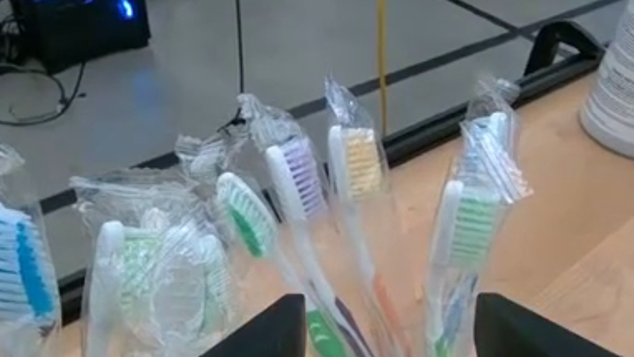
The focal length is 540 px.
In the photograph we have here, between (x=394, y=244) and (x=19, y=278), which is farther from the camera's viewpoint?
(x=394, y=244)

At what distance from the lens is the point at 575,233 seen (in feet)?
1.326

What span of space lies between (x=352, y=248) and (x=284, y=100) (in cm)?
193.3

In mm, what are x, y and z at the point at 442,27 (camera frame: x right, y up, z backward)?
(613, 733, -2656)

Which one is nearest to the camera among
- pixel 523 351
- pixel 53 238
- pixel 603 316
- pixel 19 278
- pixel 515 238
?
pixel 523 351

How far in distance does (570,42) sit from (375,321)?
52.8cm

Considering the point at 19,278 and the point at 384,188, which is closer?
the point at 19,278

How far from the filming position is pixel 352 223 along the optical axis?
0.195m

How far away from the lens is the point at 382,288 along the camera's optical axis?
21.0 cm

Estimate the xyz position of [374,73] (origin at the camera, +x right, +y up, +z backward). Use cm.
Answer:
(24.3, 43.7, -229.4)

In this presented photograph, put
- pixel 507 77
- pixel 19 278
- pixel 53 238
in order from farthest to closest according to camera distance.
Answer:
pixel 507 77
pixel 53 238
pixel 19 278

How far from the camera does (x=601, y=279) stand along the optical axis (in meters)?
0.369

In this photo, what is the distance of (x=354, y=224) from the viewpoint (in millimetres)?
195

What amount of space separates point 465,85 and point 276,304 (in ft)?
7.453

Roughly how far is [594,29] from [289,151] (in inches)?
117.89

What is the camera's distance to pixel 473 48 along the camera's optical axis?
2492mm

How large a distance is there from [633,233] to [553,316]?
0.401ft

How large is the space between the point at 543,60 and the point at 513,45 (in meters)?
2.057

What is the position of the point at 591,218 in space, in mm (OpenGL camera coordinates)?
(220, -32, -419)

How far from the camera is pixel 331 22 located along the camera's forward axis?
2649mm

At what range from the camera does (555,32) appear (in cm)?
63.1

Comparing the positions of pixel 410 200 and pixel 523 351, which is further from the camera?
pixel 410 200

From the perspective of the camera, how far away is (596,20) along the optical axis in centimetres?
279.2
